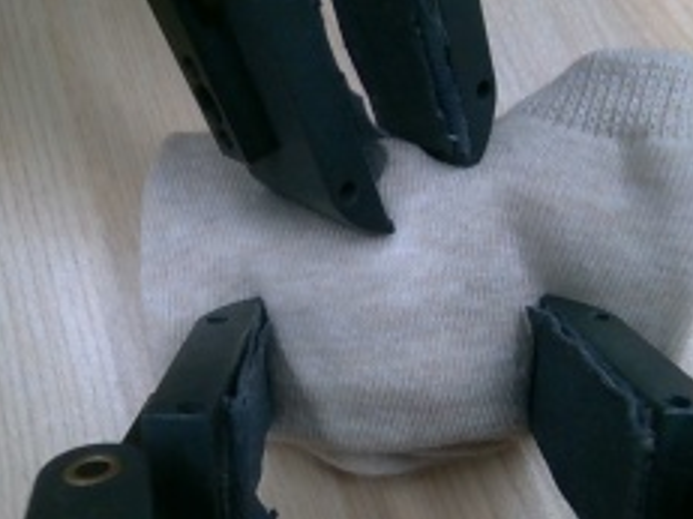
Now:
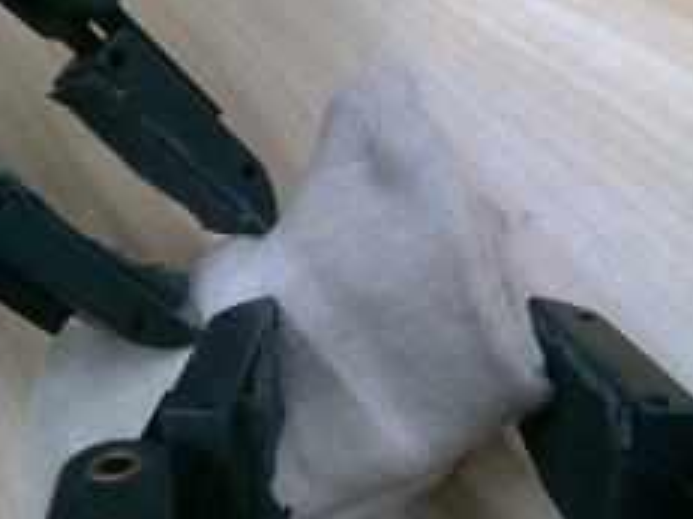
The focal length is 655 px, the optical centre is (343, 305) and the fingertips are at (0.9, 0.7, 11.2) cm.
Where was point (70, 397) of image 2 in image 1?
[193, 246]
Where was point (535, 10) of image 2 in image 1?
out of view
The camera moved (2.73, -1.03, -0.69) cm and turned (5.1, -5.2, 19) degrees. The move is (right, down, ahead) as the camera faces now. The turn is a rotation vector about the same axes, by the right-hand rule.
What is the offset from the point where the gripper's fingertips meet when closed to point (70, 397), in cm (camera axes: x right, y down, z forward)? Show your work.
Match in image 1: (193, 246)
Lens distortion: small
With the camera's turn undone = (193, 246) rotated by (-5.1, 5.2, -19) degrees = (252, 345)
Shift in x = 252 - 70 = 182 px
Pixels from centre = 252 - 343 = -91 px
Depth = (focal length * move right - pixels from centre * move ahead) / shift = (655 * 2.73 - (-91) * (-0.69)) / 182 = (1788.15 - 62.79) / 182 = 1725.36 / 182 = 9.5 cm
Right of the camera = (x - centre x) * depth / focal length = (70 - 343) * 9.5 / 655 = -4.0 cm
Down from the camera = (y - centre y) * depth / focal length = (397 - 305) * 9.5 / 655 = 1.3 cm
Offset = (right, down, depth) - fingertips = (-4.0, 1.3, 9.5) - (0.9, 0.7, 11.2) = (-4.9, 0.6, -1.7) cm
If I closed now, would that point be between the fingertips? maybe
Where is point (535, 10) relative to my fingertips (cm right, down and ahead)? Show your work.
Match in image 1: out of view, so can't triangulate
Depth: about 15.1 cm
Right of the camera = (x - centre x) * depth / focal length = (535 - 343) * 15.1 / 655 = 4.4 cm
Down from the camera = (y - centre y) * depth / focal length = (10 - 305) * 15.1 / 655 = -6.8 cm
Offset = (right, down, depth) - fingertips = (4.4, -6.8, 15.1) - (0.9, 0.7, 11.2) = (3.5, -7.5, 3.9) cm
If I closed now, would that point be between the fingertips? no
